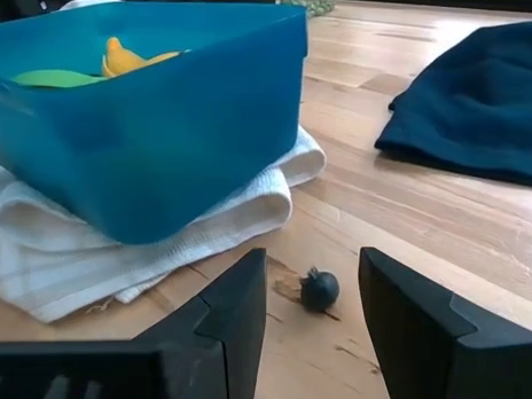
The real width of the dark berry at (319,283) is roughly 0.6 in.
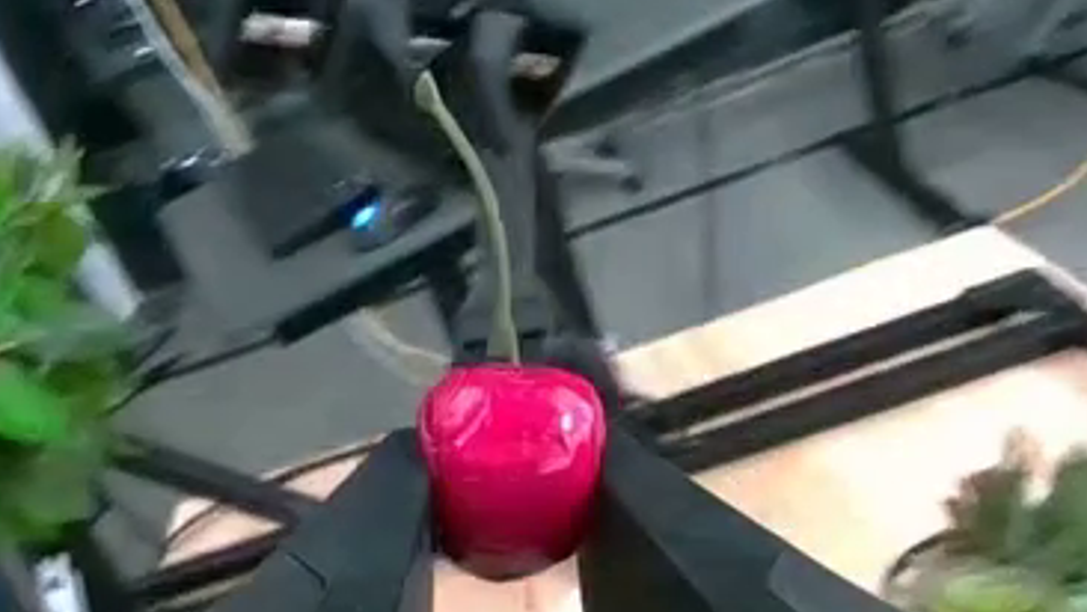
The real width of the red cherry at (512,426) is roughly 0.6 in.
